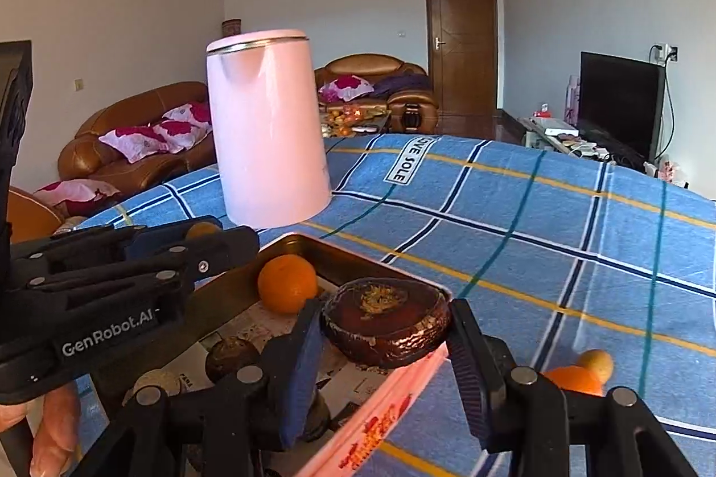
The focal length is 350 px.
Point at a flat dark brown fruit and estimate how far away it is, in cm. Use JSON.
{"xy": [385, 329], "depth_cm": 10.1}
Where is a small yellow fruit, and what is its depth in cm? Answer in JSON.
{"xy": [596, 361], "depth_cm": 17.1}
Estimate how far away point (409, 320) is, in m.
0.103
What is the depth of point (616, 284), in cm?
25.5
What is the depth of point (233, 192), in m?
0.377
